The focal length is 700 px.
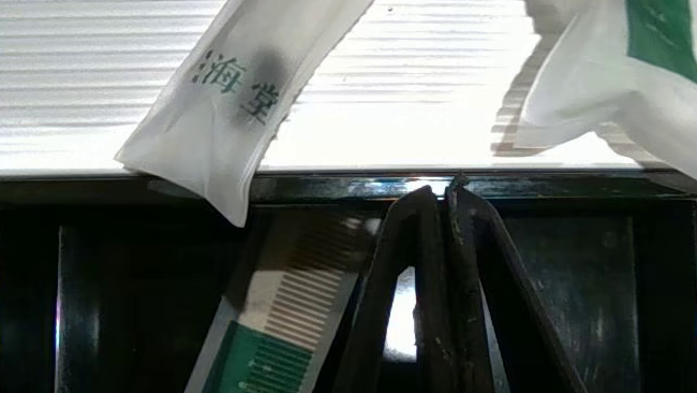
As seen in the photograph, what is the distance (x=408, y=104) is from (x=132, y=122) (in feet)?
0.24

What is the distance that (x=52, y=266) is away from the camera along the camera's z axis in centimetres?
22.7

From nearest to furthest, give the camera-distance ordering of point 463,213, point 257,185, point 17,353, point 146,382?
point 463,213 < point 257,185 < point 17,353 < point 146,382

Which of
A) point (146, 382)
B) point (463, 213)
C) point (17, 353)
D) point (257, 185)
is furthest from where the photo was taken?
point (146, 382)

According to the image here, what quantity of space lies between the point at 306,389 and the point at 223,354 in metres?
0.03

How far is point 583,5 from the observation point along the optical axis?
0.17 metres

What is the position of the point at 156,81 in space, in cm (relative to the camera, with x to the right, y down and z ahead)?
(-5.1, -3.0, 19.0)

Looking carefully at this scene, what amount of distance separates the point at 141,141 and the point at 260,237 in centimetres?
6.7

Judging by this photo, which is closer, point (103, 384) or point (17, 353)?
point (17, 353)

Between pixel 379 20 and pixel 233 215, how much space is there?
0.07m

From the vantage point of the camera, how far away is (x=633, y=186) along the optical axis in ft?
0.60

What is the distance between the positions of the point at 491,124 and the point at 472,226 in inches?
3.23

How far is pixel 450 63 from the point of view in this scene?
190mm

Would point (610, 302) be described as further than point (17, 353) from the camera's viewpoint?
Yes

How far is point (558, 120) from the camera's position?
0.16m

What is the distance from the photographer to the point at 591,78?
0.16 m

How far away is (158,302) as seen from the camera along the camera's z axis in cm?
23.0

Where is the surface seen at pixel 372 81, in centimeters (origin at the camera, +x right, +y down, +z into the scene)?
(0.7, -3.1, 18.9)

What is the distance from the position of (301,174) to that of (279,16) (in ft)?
0.13

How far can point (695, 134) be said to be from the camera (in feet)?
0.56

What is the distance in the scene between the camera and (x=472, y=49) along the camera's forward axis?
0.627ft

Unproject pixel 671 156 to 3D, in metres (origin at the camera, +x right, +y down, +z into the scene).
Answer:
(0.084, -0.010, 0.176)

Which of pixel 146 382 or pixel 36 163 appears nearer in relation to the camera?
pixel 36 163
